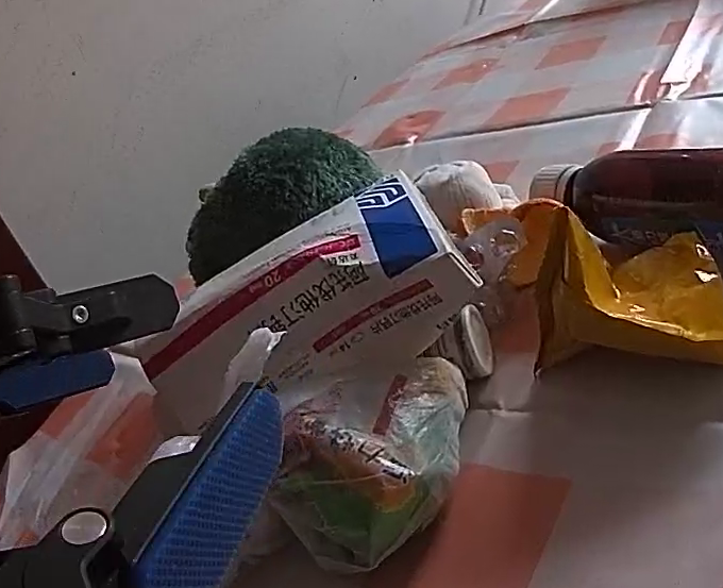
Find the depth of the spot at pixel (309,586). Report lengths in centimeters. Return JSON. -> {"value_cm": 21.3}
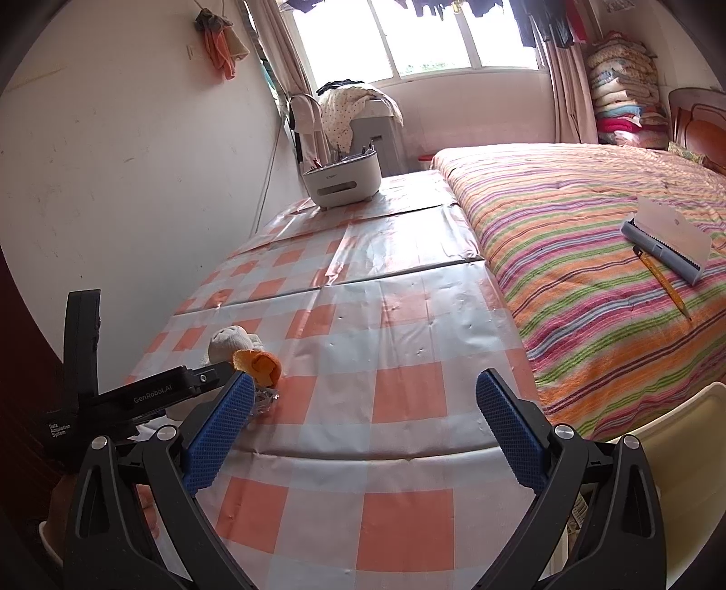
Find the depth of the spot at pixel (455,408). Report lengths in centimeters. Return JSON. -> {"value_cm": 18.6}
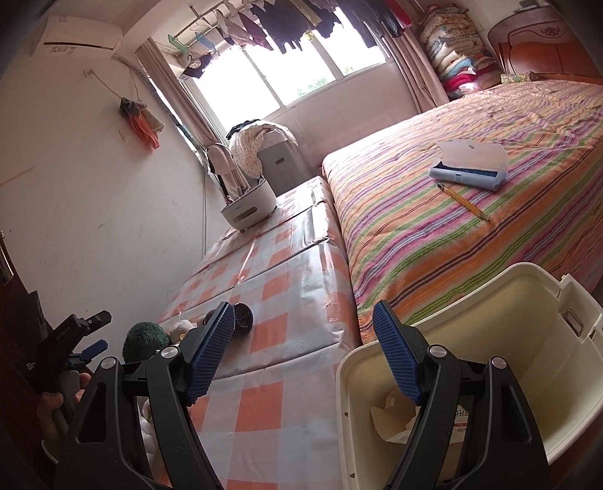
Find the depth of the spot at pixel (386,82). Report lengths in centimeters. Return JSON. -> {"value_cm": 206.5}
